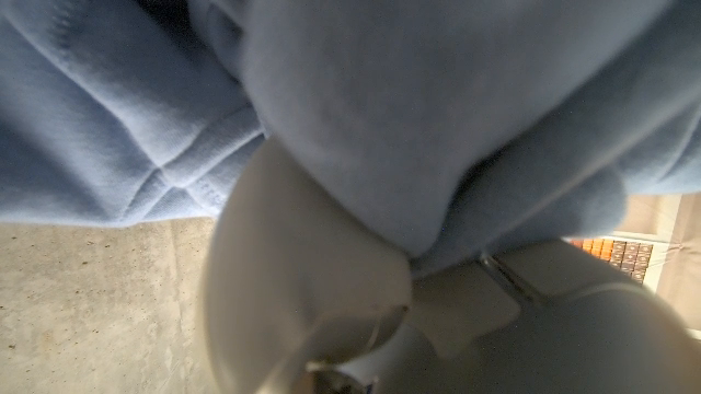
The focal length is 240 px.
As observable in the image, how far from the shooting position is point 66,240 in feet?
2.024

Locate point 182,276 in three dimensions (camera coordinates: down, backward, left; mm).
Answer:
(246, -915, 618)

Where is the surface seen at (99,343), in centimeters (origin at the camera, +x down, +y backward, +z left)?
(36.5, -70.3, 71.4)

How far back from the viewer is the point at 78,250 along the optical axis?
64.1cm

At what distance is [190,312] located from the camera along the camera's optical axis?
3.142 ft

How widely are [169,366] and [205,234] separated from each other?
0.454m

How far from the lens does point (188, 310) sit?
0.953m

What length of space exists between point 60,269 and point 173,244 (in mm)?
279

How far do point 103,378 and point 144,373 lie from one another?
122mm

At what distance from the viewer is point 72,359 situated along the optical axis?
65.4cm

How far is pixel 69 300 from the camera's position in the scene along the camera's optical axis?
634 millimetres

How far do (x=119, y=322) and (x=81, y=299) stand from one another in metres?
0.132

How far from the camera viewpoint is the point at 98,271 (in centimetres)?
68.4

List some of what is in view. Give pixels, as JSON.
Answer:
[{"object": "hoodie", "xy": [439, 109]}]

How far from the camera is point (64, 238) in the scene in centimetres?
61.3
